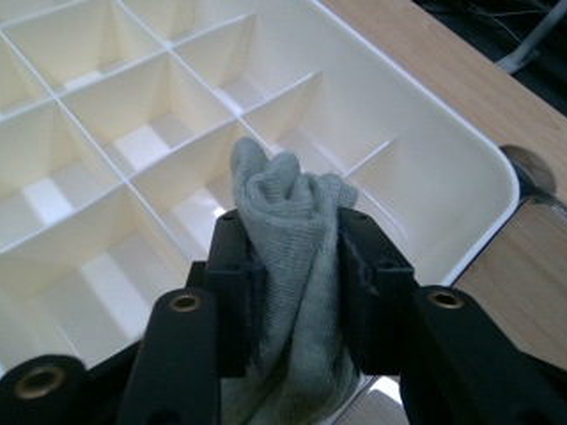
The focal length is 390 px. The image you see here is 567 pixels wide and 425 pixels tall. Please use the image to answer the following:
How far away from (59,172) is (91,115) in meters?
0.037

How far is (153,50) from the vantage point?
0.219 meters

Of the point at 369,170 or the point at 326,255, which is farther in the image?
the point at 369,170

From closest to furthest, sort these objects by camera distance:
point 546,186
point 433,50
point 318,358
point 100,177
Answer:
point 318,358
point 100,177
point 546,186
point 433,50

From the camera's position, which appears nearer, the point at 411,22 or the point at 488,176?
the point at 488,176

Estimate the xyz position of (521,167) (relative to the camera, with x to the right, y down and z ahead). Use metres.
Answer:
(0.163, -0.031, 0.274)

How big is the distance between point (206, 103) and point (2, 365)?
152 mm

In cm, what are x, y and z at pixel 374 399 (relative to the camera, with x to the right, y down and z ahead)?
(4.3, 8.9, 18.6)

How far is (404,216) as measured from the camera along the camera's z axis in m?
0.230

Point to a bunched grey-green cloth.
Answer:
(295, 239)

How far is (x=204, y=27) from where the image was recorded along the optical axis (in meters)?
0.266

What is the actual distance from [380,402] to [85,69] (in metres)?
0.256

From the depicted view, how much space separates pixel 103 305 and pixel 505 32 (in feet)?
5.502

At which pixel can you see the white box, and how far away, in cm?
(59, 160), 20.0 cm

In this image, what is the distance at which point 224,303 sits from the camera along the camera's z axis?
7.1cm

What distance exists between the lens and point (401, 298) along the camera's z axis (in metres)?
0.071

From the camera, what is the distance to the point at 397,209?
23.2cm

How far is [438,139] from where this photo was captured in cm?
19.9

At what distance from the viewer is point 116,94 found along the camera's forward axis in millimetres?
200
